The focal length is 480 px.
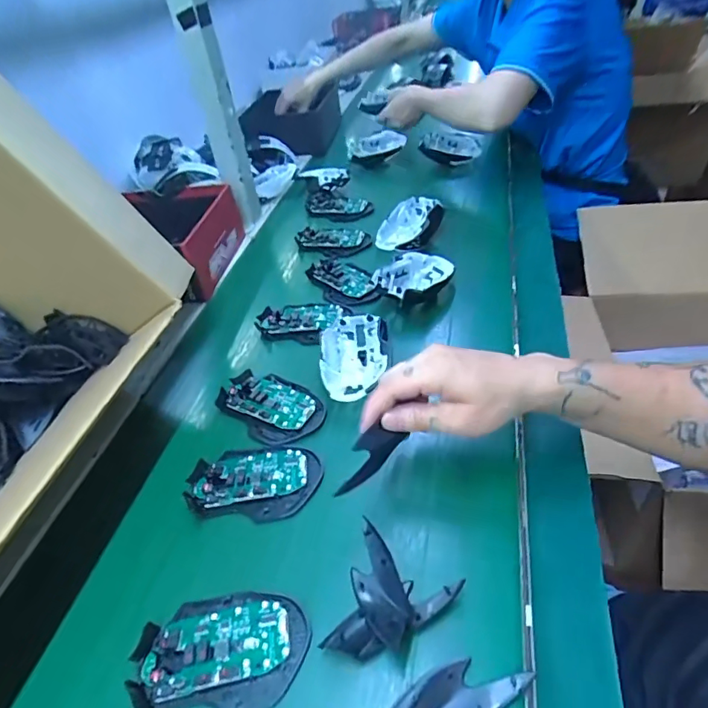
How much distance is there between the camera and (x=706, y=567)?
525 millimetres

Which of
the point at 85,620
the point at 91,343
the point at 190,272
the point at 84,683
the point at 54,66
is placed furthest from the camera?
the point at 54,66

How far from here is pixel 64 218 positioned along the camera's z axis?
415 millimetres

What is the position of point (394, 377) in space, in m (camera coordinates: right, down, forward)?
(0.031, 0.018, 0.366)

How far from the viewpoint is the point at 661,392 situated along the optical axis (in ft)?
1.19

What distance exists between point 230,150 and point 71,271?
0.36 meters

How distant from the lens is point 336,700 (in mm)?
304

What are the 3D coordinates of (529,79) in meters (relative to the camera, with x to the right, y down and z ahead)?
(0.243, -0.381, 0.668)

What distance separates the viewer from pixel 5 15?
728 mm

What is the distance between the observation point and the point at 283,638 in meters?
0.33

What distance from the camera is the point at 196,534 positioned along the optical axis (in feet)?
1.60

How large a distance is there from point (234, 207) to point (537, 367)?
0.55 metres

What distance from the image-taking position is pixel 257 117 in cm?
94.2

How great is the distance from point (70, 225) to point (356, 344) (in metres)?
0.29

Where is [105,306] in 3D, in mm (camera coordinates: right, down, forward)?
(-247, -48, 476)

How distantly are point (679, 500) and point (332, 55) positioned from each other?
2.69m

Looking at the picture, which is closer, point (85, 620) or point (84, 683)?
point (84, 683)

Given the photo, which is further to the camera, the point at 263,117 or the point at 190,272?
the point at 263,117

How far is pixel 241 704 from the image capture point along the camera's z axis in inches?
12.02

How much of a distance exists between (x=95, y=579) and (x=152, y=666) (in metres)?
0.17

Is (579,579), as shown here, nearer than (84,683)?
Yes

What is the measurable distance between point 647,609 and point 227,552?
0.39 metres

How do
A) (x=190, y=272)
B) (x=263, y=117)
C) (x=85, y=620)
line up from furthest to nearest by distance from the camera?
(x=263, y=117)
(x=190, y=272)
(x=85, y=620)
